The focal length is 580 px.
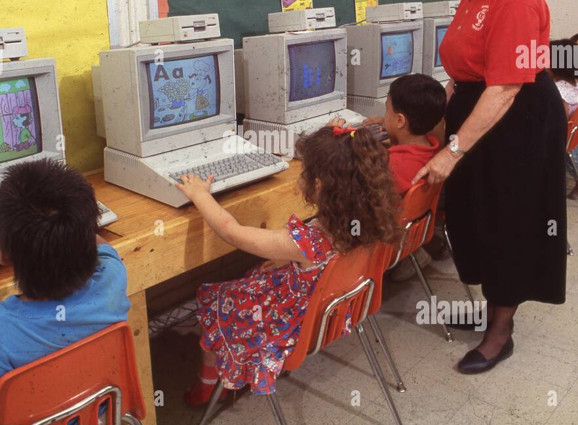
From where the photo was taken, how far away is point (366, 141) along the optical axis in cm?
147

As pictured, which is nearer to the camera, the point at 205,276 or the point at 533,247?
the point at 533,247

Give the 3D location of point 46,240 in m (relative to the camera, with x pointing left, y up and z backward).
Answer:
(0.43, -0.05, -1.03)

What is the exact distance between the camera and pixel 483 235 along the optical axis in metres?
2.12

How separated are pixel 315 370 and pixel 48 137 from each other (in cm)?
130

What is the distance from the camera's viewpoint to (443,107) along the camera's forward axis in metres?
2.07

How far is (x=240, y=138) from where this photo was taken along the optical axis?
196cm

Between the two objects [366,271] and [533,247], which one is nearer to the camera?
[366,271]

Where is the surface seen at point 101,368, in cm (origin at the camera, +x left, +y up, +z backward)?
(34, -28, -107)

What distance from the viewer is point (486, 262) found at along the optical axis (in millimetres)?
2147

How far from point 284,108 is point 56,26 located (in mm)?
839

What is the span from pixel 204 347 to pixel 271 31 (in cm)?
131

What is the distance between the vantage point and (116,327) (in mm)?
1054

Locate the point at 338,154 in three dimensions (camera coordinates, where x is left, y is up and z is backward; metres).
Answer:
(-0.12, 0.14, -1.44)

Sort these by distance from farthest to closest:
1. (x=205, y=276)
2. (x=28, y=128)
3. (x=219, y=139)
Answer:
1. (x=205, y=276)
2. (x=219, y=139)
3. (x=28, y=128)

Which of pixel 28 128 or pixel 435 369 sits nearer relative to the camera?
pixel 28 128

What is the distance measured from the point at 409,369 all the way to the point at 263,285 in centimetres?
82

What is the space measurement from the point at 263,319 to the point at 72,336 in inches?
27.5

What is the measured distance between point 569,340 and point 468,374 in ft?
1.68

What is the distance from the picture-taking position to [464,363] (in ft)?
7.32

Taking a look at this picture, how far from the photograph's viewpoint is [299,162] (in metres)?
2.13

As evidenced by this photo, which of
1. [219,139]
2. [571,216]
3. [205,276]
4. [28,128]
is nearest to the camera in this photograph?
[28,128]

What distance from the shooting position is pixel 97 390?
109 centimetres
